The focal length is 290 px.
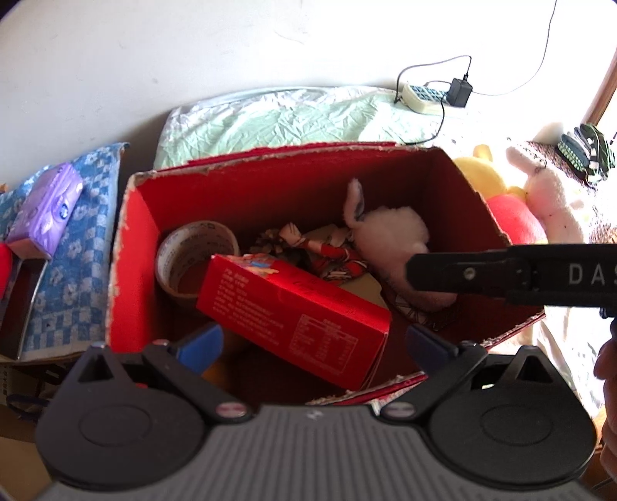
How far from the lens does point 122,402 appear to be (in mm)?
52

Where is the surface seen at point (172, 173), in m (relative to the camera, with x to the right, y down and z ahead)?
(-0.114, -0.065, 0.197)

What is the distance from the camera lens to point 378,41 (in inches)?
18.97

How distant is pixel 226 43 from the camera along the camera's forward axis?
1.347 feet

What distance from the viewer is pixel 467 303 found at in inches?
9.83

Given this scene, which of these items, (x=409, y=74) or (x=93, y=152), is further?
(x=409, y=74)

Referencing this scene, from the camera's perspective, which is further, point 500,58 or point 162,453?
point 500,58

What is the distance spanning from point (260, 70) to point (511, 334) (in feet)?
1.940

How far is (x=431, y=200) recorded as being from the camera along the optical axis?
0.277 metres

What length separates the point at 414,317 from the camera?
26.9cm

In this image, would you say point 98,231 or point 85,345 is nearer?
point 85,345

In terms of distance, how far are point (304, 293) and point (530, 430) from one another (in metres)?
0.144

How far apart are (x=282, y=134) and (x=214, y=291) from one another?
34.3 centimetres

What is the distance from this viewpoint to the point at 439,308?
25.9 centimetres

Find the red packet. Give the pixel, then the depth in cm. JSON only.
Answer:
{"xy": [293, 312], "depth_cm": 16.7}

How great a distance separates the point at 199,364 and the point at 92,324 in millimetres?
260

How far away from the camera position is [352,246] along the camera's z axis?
0.916 feet

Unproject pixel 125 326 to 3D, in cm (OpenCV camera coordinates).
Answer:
(-11.7, 4.3, 14.3)
